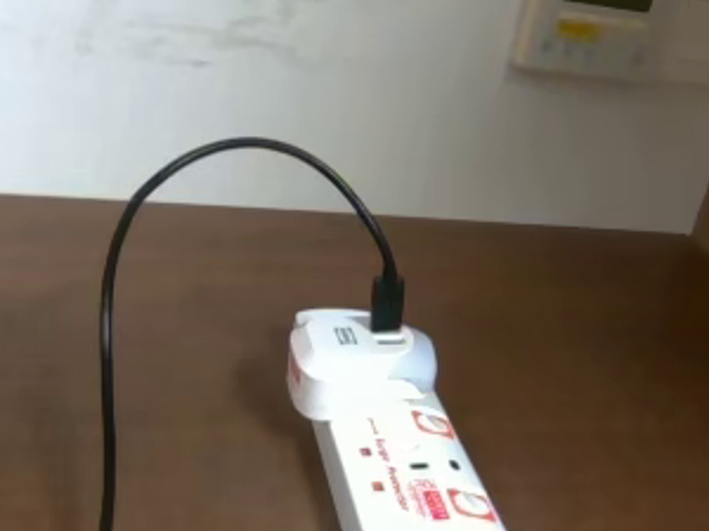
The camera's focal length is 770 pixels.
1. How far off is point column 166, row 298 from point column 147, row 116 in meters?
0.168 metres
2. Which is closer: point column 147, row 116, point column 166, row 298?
point column 166, row 298
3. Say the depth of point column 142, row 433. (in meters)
0.372 metres from the camera.
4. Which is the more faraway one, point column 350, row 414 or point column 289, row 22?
Point column 289, row 22.
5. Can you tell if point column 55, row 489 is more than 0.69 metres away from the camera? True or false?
False
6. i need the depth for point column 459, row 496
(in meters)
0.330 metres or so.
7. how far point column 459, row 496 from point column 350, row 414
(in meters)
Somewhere around 0.064 metres.
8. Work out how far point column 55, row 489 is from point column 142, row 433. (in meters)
I get 0.053 metres.
